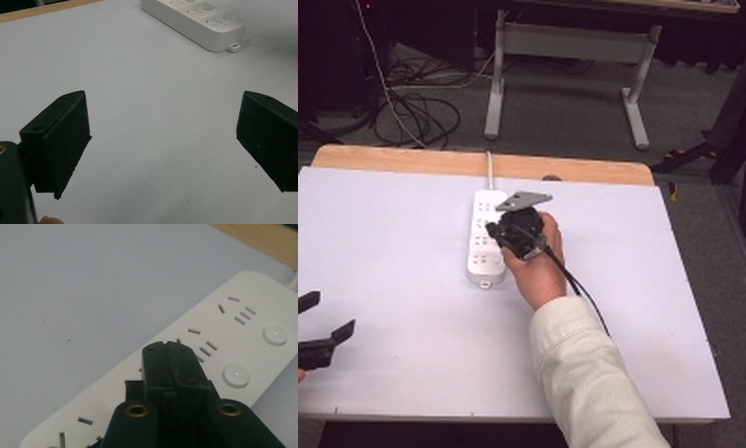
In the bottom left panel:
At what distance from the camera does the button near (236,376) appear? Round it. 15 centimetres
